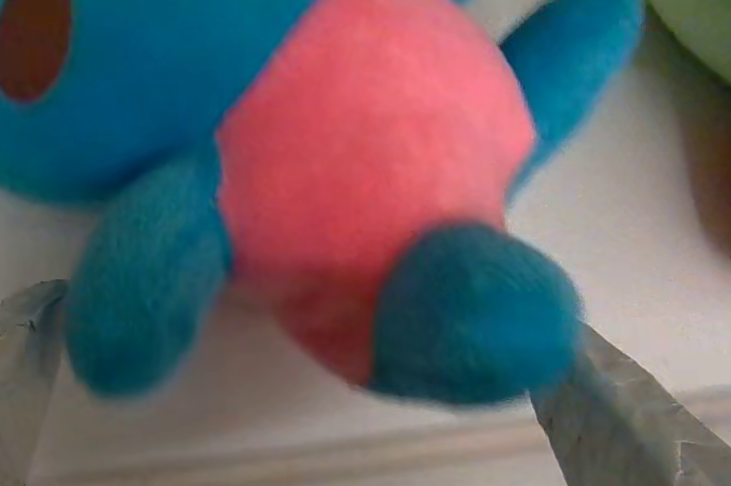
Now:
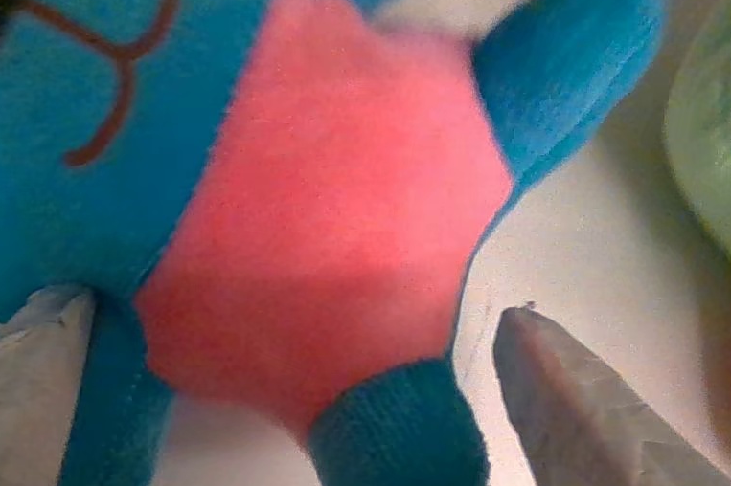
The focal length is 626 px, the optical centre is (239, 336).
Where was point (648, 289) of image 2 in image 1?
[627, 104]
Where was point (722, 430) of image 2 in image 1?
[708, 225]
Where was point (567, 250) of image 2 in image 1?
hidden
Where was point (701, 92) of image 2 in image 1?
out of view
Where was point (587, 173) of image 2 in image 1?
hidden
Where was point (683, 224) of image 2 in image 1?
[656, 44]
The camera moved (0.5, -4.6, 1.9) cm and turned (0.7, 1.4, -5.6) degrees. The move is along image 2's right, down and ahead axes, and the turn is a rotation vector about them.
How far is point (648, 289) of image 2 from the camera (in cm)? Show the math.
In image 1: (627, 104)
Lens distortion: small
Corrected for the turn = (627, 104) rotated by (-0.7, -1.4, 5.6) degrees = (625, 153)
Disparity in y = 153 - 289 = -136 px
Pixels from centre = 153 - 336 = -183 px
Depth = (focal length * move down - pixels from centre * move ahead) / disparity = (626 * (-4.6) - (-183) * 1.9) / (-136) = (-2879.6 - (-347.7)) / (-136) = -2531.9 / (-136) = 18.6 cm
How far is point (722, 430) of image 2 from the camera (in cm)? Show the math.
In image 1: (708, 225)
Lens distortion: too large to triangulate
Depth ~ 18.0 cm
